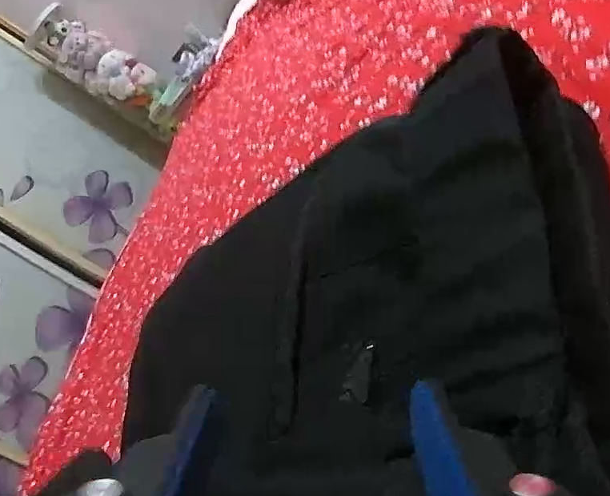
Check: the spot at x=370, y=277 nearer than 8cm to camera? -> no
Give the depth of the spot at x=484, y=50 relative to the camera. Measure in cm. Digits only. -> 16.8
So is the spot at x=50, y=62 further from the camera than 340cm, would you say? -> no
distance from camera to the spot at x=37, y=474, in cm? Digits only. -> 58.9
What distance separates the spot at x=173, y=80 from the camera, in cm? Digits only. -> 204.8
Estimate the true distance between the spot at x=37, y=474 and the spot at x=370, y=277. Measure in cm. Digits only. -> 66.2
